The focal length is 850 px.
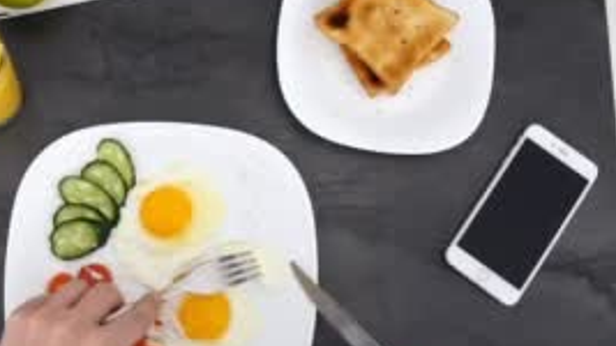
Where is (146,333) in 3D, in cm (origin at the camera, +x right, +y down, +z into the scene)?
(-18, 18, 96)

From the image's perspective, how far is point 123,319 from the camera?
35.9 inches

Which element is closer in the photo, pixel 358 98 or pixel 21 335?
pixel 21 335

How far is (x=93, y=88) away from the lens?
1.02 m

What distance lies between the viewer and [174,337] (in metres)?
0.97

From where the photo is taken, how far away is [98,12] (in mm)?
1032

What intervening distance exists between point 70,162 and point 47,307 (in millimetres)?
182

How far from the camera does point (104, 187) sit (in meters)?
0.98

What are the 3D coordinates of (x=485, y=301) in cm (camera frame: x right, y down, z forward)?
(20, 15, 105)

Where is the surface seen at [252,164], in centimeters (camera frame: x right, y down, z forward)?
(-7, -1, 103)

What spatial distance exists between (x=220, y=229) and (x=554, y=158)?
0.41 metres

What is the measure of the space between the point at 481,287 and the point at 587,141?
0.75ft

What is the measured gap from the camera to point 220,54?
1054 millimetres

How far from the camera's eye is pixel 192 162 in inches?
40.0

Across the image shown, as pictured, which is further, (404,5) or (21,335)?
(404,5)

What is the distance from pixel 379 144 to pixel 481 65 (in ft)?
0.53

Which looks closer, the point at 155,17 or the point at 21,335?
the point at 21,335

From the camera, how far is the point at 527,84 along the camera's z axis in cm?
111

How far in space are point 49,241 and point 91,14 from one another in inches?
11.3

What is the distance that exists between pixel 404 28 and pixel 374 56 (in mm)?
48

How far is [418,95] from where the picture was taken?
1.07 m
